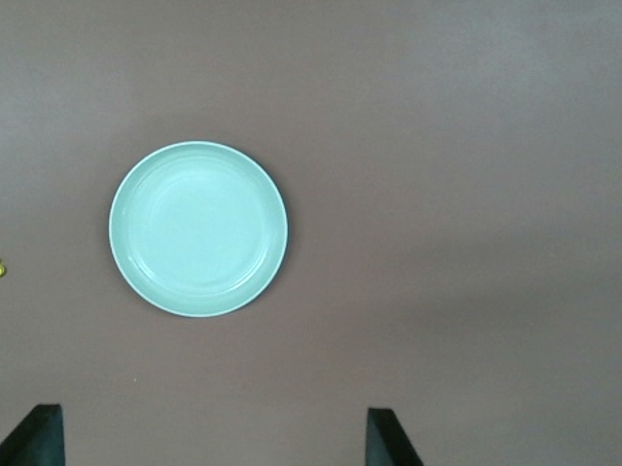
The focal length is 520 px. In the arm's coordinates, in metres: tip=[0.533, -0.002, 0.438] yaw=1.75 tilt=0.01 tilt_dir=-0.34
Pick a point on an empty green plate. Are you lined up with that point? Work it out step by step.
Empty green plate: at (137, 269)
Going straight down, the gripper lands at: (242, 237)
Error right in the picture ~ -0.122 m
Error up in the picture ~ -0.035 m
Picture right, in the arm's axes = (cos(yaw), sin(yaw)) = (cos(1.75), sin(1.75)) = (-0.178, 0.984)
Picture up, in the arm's axes = (-sin(yaw), cos(yaw)) = (-0.984, -0.178)
Move = error right * picture right + error up * picture up = -0.122 * (-0.178, 0.984) + (-0.035) * (-0.984, -0.178) = (0.056, -0.114) m
Target = tip + move = (0.533, -0.002) + (0.056, -0.114) = (0.589, -0.116) m
Distance to move = sqrt(0.056**2 + (-0.114)**2) = 0.127 m
Lined up (within 0.02 m)? 0.127 >= 0.02, so no
